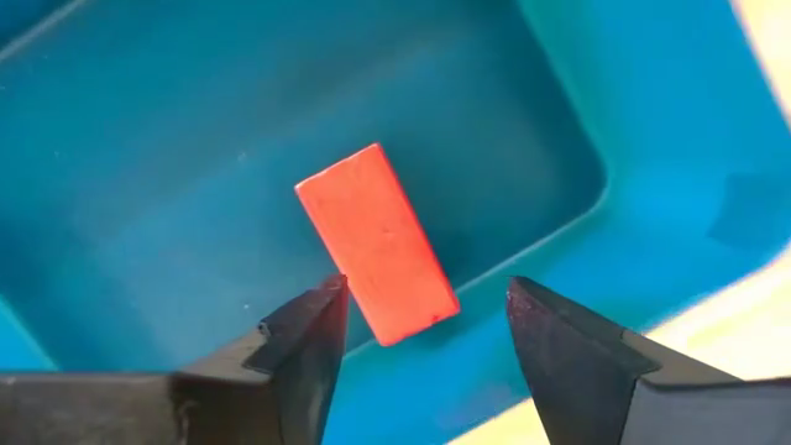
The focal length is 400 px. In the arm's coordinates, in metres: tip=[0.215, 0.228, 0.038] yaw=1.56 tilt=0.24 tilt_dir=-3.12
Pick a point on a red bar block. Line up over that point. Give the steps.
Red bar block: pixel (376, 245)
Going straight down, the gripper lands at: (430, 280)
Offset right in the image: about -0.017 m
Offset up in the image: about 0.012 m
Image right, in the arm's axes = (cos(yaw), sin(yaw)) = (cos(1.56), sin(1.56)) = (0.011, 1.000)
Image up, in the arm's axes = (-sin(yaw), cos(yaw)) = (-1.000, 0.011)
Move = offset right * image right + offset up * image up = -0.017 * (0.011, 1.000) + 0.012 * (-1.000, 0.011) = (-0.012, -0.017) m
Goal = tip + move = (0.215, 0.228) + (-0.012, -0.017) = (0.203, 0.211) m
Length of the move = sqrt((-0.012)^2 + (-0.017)^2) = 0.021 m
Lined up already (within 0.02 m)? 0.021 >= 0.02, so no
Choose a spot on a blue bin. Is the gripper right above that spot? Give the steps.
Blue bin: pixel (147, 186)
Going straight down, the gripper lands at: (430, 280)
Offset right in the image: about -0.108 m
Offset up in the image: about 0.030 m
Image right, in the arm's axes = (cos(yaw), sin(yaw)) = (cos(1.56), sin(1.56)) = (0.011, 1.000)
Image up, in the arm's axes = (-sin(yaw), cos(yaw)) = (-1.000, 0.011)
Move = offset right * image right + offset up * image up = -0.108 * (0.011, 1.000) + 0.030 * (-1.000, 0.011) = (-0.031, -0.108) m
Goal = tip + move = (0.215, 0.228) + (-0.031, -0.108) = (0.184, 0.120) m
Length of the move = sqrt((-0.031)^2 + (-0.108)^2) = 0.112 m
Lined up (within 0.02 m)? 0.112 >= 0.02, so no
